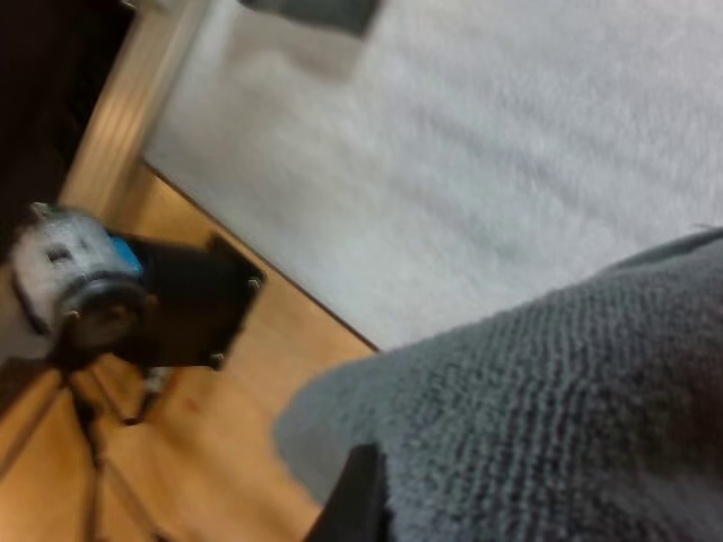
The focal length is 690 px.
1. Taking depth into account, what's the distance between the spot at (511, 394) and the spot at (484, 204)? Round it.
About 34 cm.
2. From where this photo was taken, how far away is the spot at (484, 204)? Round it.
About 43 cm.
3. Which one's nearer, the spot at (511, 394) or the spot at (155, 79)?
The spot at (511, 394).
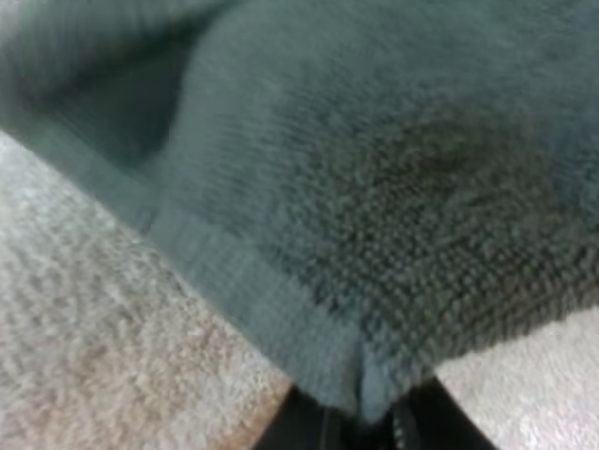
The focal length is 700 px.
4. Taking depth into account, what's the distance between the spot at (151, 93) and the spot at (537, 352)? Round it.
About 17 cm.
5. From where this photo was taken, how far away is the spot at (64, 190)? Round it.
About 25 cm.
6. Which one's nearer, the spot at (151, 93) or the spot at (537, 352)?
The spot at (151, 93).
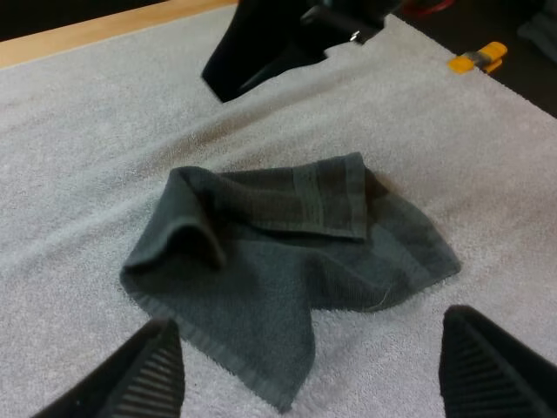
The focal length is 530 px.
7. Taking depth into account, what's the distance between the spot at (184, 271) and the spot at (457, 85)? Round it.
About 44 cm.
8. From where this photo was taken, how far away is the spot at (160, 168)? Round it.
About 52 cm.
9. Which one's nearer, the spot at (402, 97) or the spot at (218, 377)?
The spot at (218, 377).
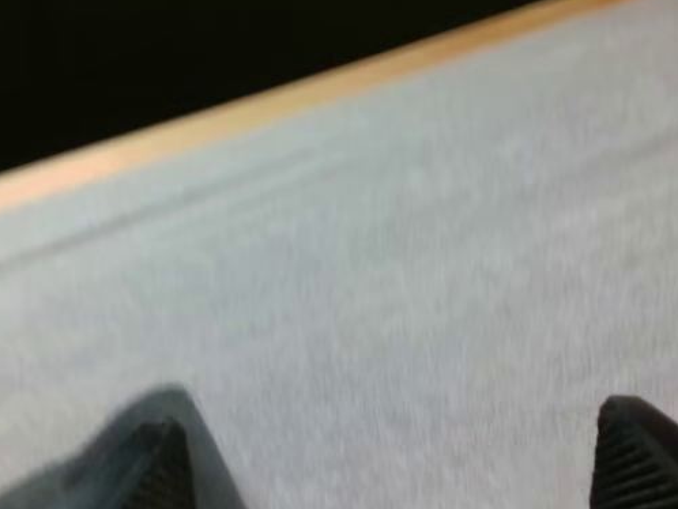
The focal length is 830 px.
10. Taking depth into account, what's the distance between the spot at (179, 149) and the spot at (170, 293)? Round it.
About 19 cm.
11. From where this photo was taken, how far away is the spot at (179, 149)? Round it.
About 71 cm.
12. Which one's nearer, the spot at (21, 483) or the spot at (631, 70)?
The spot at (21, 483).
